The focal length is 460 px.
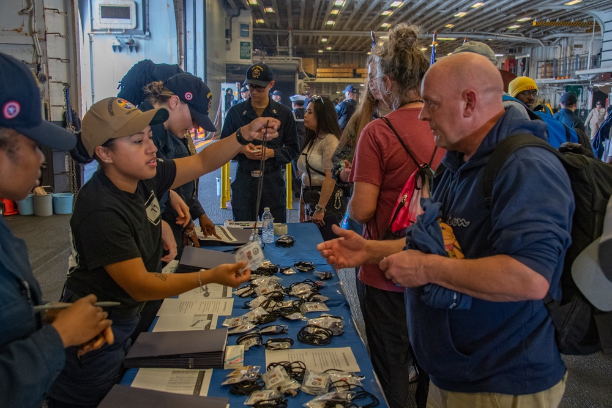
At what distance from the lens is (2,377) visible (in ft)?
3.03

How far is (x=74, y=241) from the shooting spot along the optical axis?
1.55 meters

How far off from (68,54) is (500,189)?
7.68 meters

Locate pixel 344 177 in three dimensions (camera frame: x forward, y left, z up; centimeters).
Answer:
(239, -20, 14)

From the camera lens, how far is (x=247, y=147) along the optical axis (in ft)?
11.7

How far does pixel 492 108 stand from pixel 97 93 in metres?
11.0

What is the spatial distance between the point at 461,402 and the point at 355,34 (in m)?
21.2

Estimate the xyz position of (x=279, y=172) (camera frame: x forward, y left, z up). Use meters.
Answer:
(3.87, 0.23, 0.26)

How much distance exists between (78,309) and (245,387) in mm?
543

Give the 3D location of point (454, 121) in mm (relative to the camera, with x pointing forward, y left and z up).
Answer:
(1213, -395, 220)

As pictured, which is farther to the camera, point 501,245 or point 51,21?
point 51,21

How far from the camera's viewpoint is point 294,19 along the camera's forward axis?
19062 mm

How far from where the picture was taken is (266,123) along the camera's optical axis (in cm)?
209

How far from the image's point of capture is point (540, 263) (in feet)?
3.28

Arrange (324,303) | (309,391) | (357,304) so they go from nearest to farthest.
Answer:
(309,391) < (324,303) < (357,304)

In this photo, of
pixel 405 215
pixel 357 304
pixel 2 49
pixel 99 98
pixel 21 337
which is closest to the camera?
pixel 21 337

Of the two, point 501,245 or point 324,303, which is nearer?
point 501,245

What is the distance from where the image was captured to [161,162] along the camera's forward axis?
208 centimetres

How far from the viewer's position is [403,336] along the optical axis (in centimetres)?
192

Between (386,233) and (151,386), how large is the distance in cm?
99

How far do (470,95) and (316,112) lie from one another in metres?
3.00

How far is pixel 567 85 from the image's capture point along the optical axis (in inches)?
776
